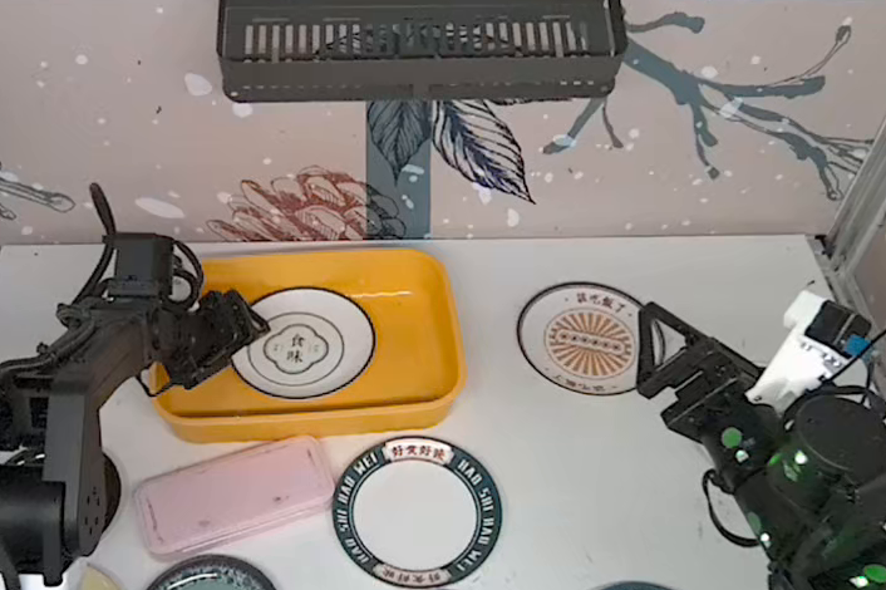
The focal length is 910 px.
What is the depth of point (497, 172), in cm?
119.7
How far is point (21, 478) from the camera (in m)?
0.620
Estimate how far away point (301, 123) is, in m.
1.126
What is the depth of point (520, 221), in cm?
124.7
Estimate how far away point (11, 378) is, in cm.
64.4
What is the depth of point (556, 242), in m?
1.248
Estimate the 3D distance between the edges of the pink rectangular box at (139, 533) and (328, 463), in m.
0.207
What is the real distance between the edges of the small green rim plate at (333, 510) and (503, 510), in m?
0.181
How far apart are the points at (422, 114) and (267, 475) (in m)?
0.480
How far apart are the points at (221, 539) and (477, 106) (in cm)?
59.6
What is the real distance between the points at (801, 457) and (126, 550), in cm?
66.3
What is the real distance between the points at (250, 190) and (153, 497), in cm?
43.9
